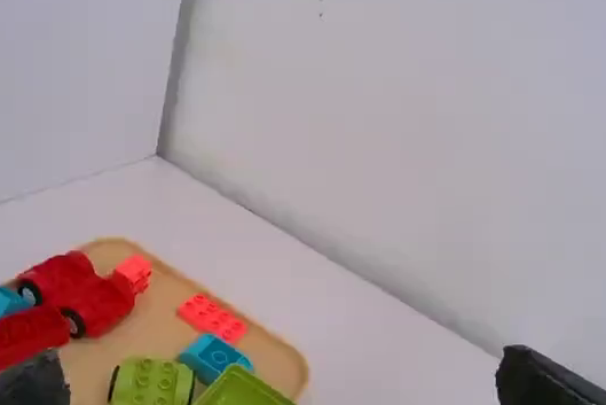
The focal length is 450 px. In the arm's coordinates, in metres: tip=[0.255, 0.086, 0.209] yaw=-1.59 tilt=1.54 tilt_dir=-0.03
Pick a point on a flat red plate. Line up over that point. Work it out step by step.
Flat red plate: pixel (213, 319)
Where the gripper would land: below the image
Offset right in the image ≈ 0.003 m
Offset up in the image ≈ 0.268 m
Image right, in the arm's axes = (cos(yaw), sin(yaw)) = (cos(-1.59), sin(-1.59)) = (-0.019, -1.000)
Image up, in the arm's axes = (-sin(yaw), cos(yaw)) = (1.000, -0.019)
Move = offset right × image right + offset up × image up = 0.003 × (-0.019, -1.000) + 0.268 × (1.000, -0.019) = (0.268, -0.008) m
New position = tip + move = (0.255, 0.086) + (0.268, -0.008) = (0.523, 0.078) m
Distance to move = √(0.268² + (-0.008)²) = 0.268 m
Lined up before the move (within 0.02 m)? 0.268 ≥ 0.02, so no
